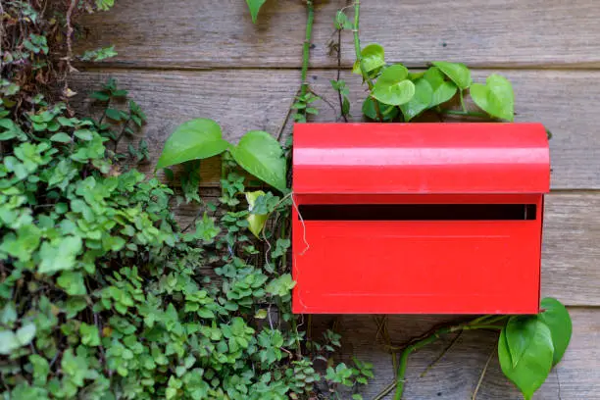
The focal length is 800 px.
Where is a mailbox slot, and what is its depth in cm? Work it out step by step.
Position in the image: (418, 218)
Edges: (292, 224), (541, 212)
Apparent size = √((541 - 292)² + (224 - 212)²) = 249 px
Real size ≈ 34.6 cm
Depth = focal length × real size / apparent size = 800 × 34.6 / 249 = 111.2 cm
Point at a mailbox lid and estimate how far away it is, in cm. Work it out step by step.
Position in the image: (421, 158)
Edges: (293, 158), (548, 158)
Apparent size = 548 - 293 = 255 px
Real size ≈ 34.6 cm
Depth = focal length × real size / apparent size = 800 × 34.6 / 255 = 108.5 cm
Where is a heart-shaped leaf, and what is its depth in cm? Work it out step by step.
Position in the image: (192, 142)
Edges: (156, 165), (220, 130)
Apparent size = √((220 - 156)² + (165 - 130)²) = 73 px
Real size ≈ 10.7 cm
Depth = focal length × real size / apparent size = 800 × 10.7 / 73 = 117.3 cm
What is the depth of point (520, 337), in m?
1.192
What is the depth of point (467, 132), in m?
1.118
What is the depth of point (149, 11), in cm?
123.6
